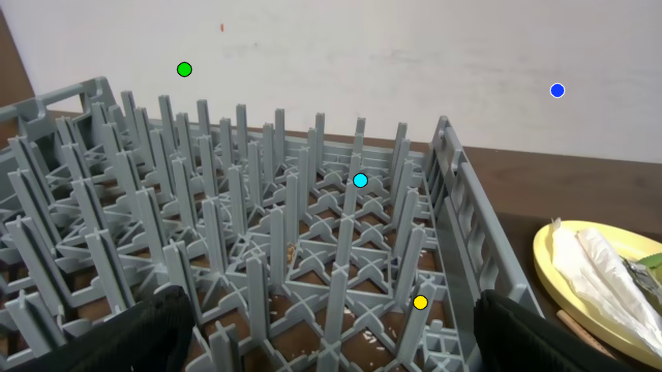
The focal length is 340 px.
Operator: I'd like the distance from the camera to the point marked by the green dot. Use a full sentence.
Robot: The distance from the camera to the point marked by the green dot is 57.4 cm.
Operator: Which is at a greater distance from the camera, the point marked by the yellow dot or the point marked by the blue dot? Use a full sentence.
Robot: For the point marked by the yellow dot versus the point marked by the blue dot, the deeper object is the point marked by the blue dot.
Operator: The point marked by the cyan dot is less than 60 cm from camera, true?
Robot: Yes
